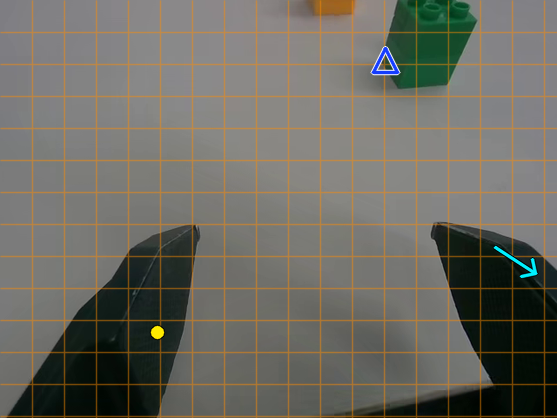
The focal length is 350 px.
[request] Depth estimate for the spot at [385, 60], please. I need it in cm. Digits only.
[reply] 19.2
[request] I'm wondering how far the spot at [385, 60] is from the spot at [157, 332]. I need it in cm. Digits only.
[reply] 18.6
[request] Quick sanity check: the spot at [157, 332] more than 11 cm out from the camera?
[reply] No
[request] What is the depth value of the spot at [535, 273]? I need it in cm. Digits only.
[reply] 6.4
